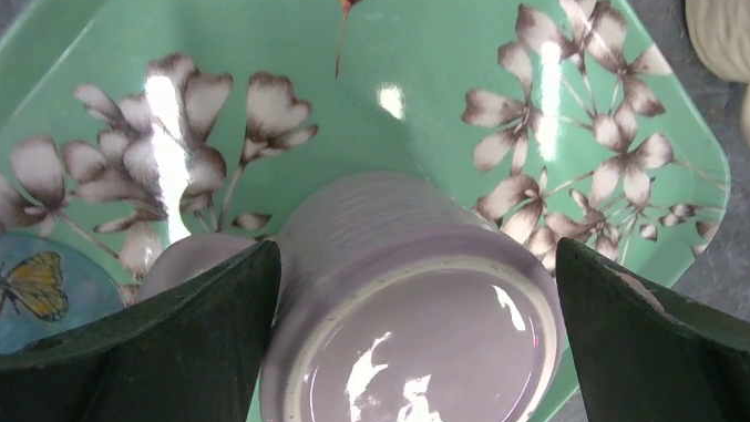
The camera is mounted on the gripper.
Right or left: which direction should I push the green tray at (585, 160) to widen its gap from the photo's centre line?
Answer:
right
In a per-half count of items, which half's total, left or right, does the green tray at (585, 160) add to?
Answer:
right
